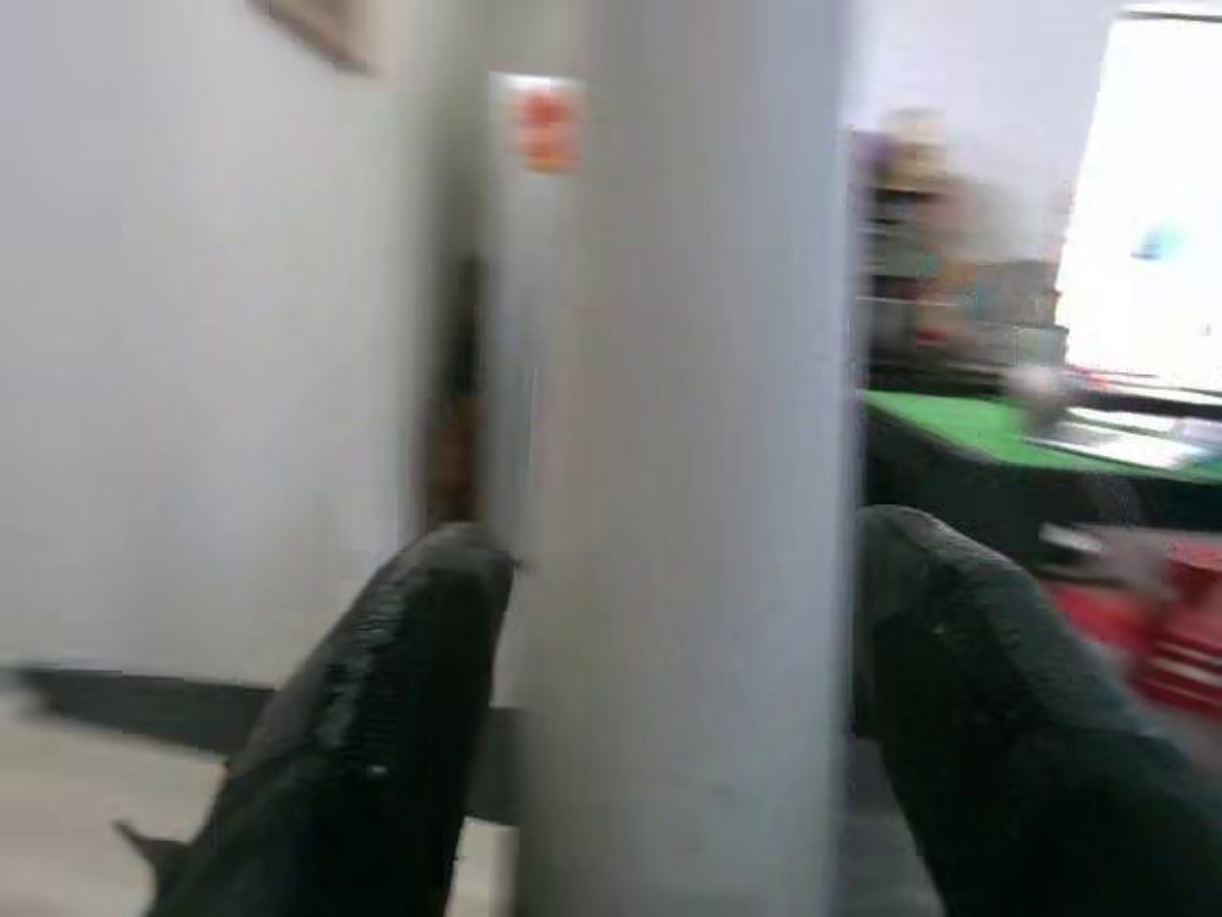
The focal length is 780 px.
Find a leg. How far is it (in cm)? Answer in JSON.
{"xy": [688, 480], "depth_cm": 7.2}
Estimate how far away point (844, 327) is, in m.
0.075
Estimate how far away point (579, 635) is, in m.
0.072
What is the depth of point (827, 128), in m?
0.073
